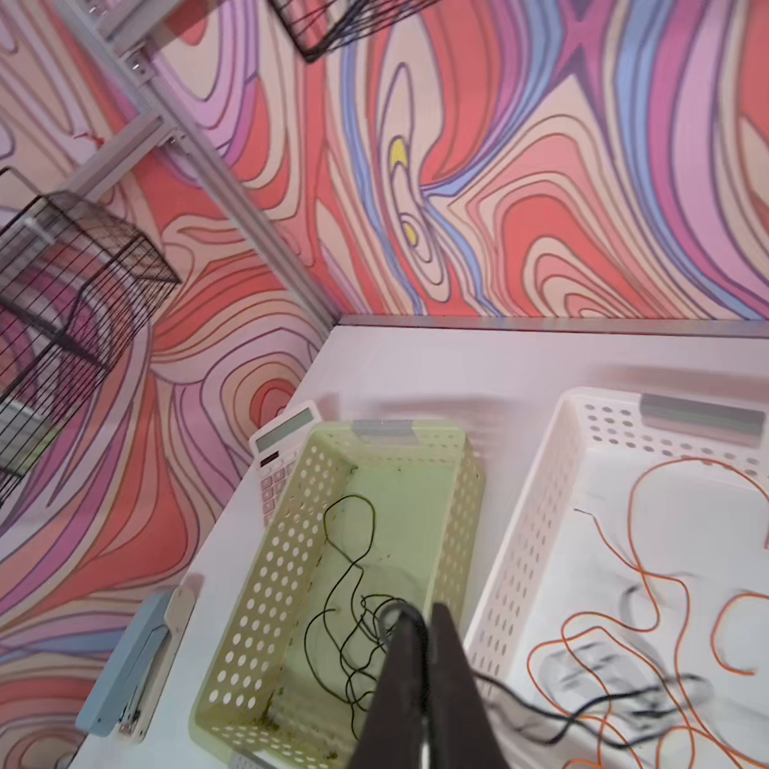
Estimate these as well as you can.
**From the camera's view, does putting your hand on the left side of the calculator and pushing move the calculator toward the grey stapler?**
no

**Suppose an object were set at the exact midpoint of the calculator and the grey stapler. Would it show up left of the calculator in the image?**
yes

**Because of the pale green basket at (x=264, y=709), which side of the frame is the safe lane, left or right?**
right

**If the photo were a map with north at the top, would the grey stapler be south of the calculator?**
yes

